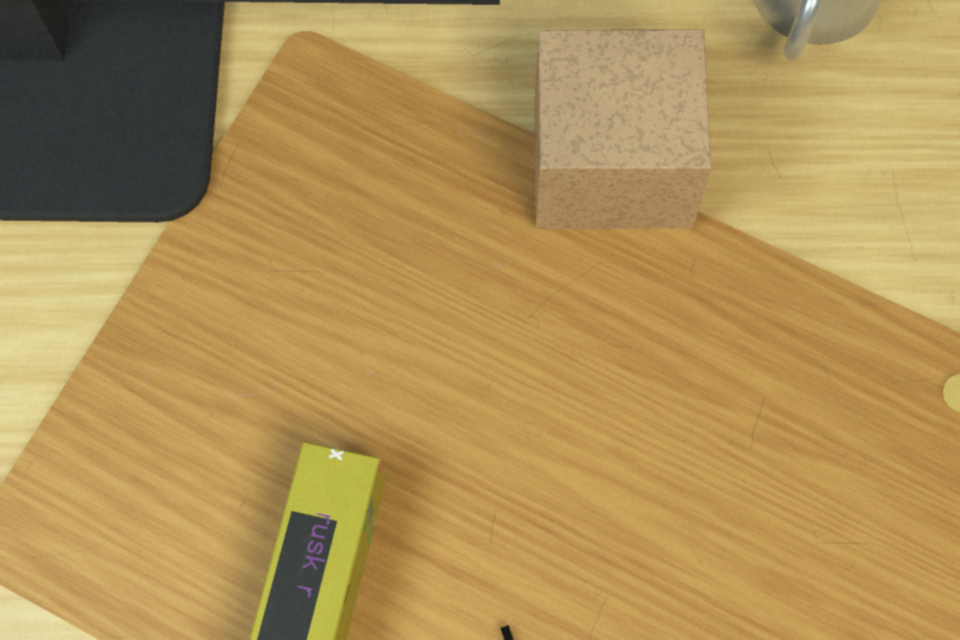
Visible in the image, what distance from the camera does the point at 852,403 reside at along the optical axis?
2.512 feet

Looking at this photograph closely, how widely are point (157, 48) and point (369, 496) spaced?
285 mm

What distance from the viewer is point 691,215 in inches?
30.72

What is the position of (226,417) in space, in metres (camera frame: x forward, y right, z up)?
(0.766, -0.128, -0.049)

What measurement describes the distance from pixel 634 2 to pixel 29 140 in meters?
0.34

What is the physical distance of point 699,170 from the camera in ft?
2.39

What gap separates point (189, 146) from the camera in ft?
2.64

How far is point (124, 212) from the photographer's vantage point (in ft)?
2.60

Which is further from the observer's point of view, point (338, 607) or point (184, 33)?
point (184, 33)

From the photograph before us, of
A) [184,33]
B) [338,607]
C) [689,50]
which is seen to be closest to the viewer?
[338,607]

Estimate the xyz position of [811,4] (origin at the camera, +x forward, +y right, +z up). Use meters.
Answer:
(0.757, 0.165, 0.157)

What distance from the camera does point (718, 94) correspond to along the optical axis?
827 mm

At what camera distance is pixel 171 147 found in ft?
2.64

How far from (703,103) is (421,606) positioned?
0.28 m

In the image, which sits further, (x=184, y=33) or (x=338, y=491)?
(x=184, y=33)

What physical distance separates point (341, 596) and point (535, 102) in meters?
0.28

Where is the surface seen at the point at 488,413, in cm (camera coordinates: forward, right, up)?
(76.5, 0.4, -4.7)

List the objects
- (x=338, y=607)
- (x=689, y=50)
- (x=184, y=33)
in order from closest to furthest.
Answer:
(x=338, y=607) → (x=689, y=50) → (x=184, y=33)

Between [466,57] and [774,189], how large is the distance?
18.2cm

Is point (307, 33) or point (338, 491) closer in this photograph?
point (338, 491)

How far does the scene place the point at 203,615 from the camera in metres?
0.73

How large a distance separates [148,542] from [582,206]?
0.27 metres

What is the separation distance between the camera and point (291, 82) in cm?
82.8
